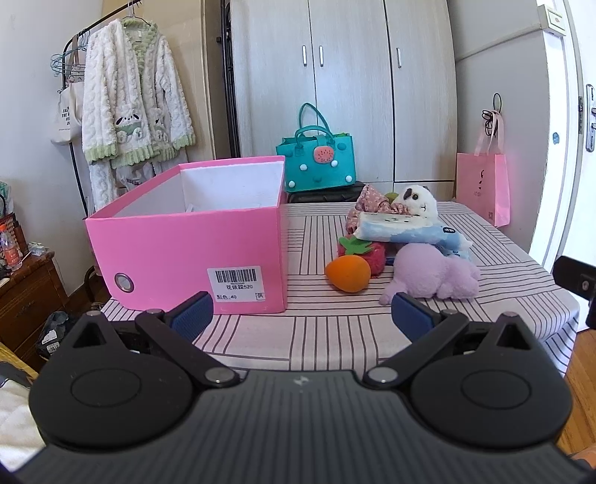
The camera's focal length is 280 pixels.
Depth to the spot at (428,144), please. Approx. 119.1 centimeters.
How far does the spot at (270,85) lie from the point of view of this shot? Approx. 109.8 centimeters.
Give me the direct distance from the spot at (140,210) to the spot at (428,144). Approx. 125.5 centimeters.
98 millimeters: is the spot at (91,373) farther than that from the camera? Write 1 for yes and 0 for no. 0
